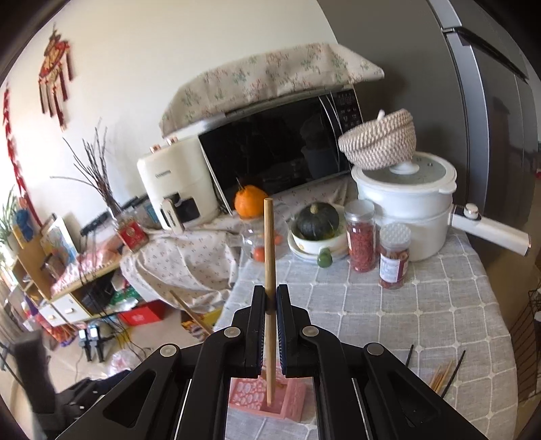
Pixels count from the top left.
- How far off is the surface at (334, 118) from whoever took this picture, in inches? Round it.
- 18 in
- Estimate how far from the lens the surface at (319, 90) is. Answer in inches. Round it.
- 17 in
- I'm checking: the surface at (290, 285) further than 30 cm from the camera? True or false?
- true
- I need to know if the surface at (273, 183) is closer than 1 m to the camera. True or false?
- true
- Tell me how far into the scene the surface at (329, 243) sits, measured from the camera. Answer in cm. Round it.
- 41 cm
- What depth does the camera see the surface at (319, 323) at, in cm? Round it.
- 35 cm
